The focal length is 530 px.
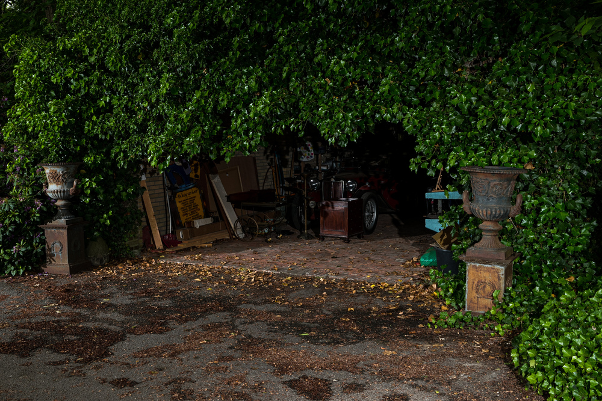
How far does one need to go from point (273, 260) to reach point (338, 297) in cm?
237

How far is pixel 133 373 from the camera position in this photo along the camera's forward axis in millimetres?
4305

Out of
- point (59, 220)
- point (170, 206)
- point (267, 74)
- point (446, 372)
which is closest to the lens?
point (446, 372)

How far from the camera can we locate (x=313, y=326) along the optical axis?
17.7 ft

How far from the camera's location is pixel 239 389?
12.9 feet

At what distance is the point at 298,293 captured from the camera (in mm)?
6660

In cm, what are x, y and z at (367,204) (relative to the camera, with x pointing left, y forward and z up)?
(-137, 1083, -9)

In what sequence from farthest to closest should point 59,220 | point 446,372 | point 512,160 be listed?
point 59,220 → point 512,160 → point 446,372

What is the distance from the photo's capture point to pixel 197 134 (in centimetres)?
687

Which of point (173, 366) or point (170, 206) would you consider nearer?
point (173, 366)

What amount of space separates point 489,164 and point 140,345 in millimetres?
3879

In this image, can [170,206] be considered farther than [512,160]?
Yes

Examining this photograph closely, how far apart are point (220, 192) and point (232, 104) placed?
4165 millimetres

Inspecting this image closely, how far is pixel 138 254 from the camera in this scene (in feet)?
29.0

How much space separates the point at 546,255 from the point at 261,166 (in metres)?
7.97

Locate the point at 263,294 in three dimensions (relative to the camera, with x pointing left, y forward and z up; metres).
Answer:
(0.47, 6.64, -1.18)

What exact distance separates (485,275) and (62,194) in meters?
5.94

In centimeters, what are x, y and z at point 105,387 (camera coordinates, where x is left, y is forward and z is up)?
(151, 405, -144)

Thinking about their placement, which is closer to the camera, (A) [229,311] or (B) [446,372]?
(B) [446,372]

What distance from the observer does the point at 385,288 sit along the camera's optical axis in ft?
22.2

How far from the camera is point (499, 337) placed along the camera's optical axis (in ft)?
16.1

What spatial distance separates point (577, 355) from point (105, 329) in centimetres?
432

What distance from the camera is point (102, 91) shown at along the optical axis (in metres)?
7.73
